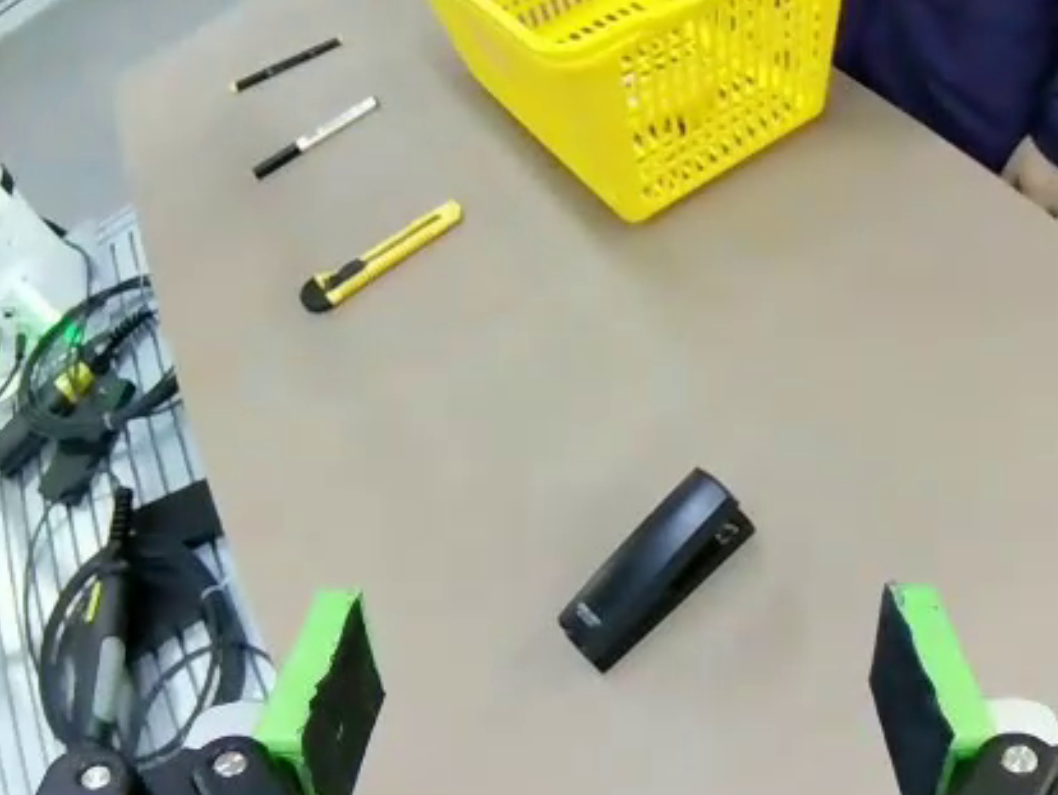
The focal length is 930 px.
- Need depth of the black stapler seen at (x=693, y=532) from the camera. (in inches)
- 18.5 in
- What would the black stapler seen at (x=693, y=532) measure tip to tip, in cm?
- 11.3 cm
